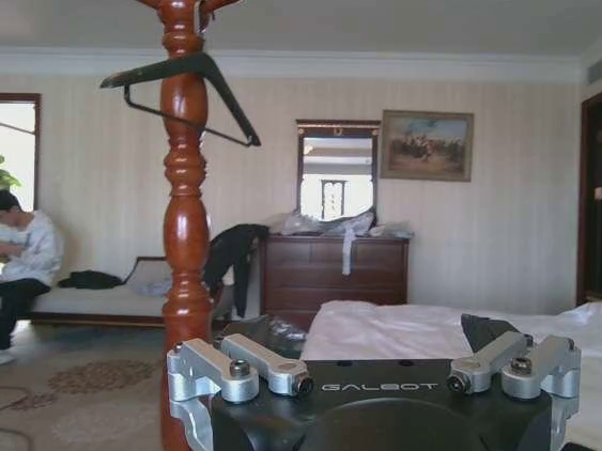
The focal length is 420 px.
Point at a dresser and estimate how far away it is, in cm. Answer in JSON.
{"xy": [303, 277], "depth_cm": 331.4}
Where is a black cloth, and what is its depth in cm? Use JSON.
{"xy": [17, 293], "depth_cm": 294.5}
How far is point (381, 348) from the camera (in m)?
1.222
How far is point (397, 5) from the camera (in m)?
2.920
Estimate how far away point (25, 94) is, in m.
3.835
